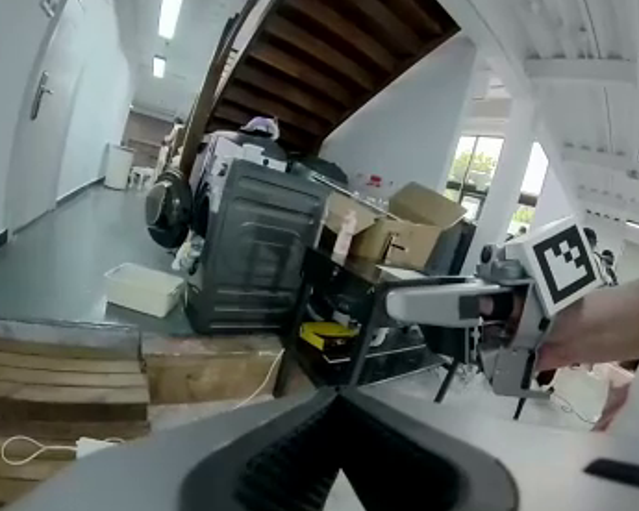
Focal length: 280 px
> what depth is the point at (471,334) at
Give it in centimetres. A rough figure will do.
25 cm
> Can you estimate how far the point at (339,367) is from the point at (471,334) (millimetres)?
1146 mm
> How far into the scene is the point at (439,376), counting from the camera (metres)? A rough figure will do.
1.95 m
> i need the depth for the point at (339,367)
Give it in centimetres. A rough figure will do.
129 cm
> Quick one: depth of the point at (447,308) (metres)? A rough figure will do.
0.22 m
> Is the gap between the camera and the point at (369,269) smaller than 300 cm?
yes
